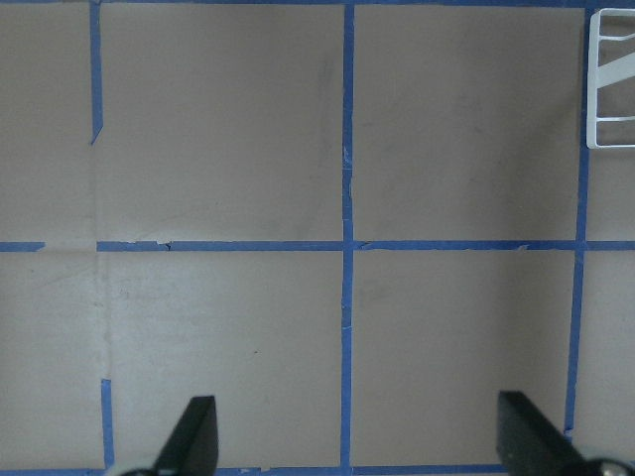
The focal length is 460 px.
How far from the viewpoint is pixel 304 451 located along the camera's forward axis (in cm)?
48.1

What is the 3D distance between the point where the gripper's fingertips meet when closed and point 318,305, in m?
0.308

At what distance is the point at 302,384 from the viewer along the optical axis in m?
0.474

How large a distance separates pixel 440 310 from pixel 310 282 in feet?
0.448

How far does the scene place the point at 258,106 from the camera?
0.447 meters

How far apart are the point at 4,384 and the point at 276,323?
285 mm

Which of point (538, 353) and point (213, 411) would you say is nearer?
point (213, 411)

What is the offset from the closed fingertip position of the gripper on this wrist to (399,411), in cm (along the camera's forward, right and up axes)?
(32.0, 6.9, -12.4)

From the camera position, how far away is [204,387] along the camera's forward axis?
47.2cm

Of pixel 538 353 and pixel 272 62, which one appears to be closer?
pixel 272 62

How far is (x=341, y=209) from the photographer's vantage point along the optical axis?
0.459 metres

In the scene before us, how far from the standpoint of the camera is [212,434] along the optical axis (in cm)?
14.0

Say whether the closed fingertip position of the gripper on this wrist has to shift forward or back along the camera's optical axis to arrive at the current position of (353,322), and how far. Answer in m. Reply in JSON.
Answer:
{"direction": "forward", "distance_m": 0.310}

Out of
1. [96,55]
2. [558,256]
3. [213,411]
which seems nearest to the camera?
[213,411]

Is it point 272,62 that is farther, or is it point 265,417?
point 265,417

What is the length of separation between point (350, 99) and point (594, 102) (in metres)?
0.238

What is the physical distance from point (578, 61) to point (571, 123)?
0.197 ft

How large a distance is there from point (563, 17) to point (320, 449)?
1.641 feet

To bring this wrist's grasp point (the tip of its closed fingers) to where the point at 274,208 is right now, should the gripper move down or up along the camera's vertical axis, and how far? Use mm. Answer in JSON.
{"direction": "up", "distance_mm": 86}

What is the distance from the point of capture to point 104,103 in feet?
1.452

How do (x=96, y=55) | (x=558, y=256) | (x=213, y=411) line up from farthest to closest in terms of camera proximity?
(x=558, y=256)
(x=96, y=55)
(x=213, y=411)

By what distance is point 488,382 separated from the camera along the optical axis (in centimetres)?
47.9

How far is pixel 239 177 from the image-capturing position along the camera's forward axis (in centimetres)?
45.3

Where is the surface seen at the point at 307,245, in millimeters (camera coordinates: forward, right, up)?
(461, -16, -10)

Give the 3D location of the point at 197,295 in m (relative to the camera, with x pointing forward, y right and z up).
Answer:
(0.463, -0.126, -0.061)

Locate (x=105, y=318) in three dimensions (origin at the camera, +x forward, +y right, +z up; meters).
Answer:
(0.462, -0.219, -0.085)

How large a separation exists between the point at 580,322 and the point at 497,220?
5.54 inches
